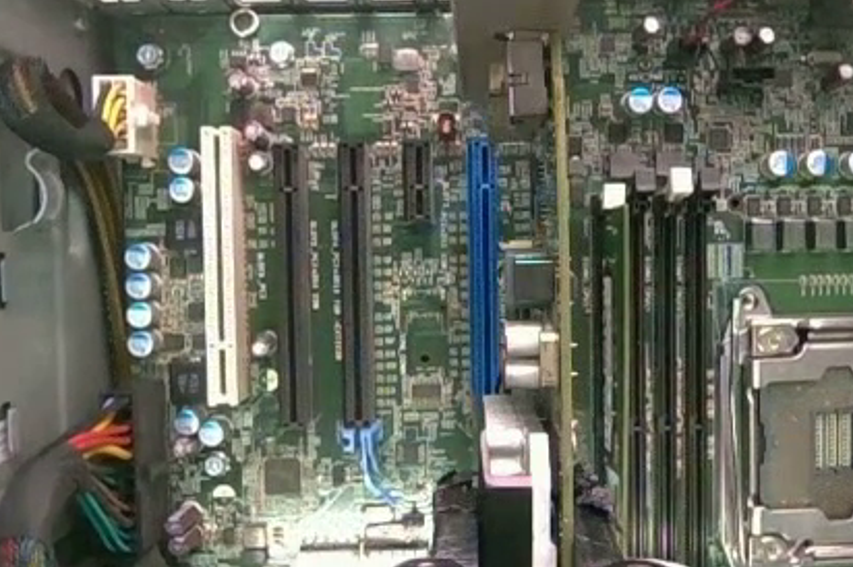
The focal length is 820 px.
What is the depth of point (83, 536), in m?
0.22
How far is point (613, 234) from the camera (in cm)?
24.6
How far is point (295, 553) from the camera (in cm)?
26.7
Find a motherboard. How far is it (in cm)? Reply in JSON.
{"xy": [829, 189], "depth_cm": 26.8}
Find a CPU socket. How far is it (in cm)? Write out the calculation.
Position in the image: (829, 402)
Endpoints: (832, 317), (832, 565)
Size in the image = 565 - 317 = 248 px
Real size ≈ 8.3 cm
Distance = focal length × real size / size in the image = 820 × 8.3 / 248 = 27.4 cm
